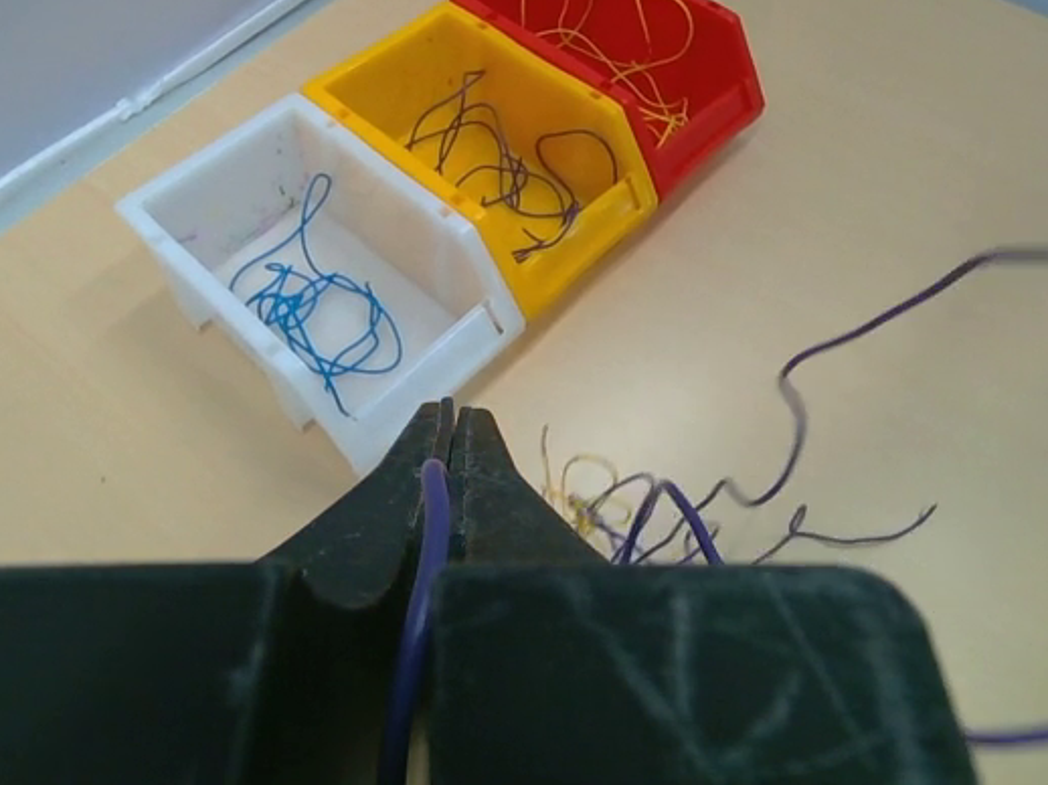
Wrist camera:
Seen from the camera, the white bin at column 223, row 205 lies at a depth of forty-four centimetres.
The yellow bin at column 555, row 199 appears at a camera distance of fifty-one centimetres.
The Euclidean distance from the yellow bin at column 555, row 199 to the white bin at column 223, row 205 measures twenty centimetres.
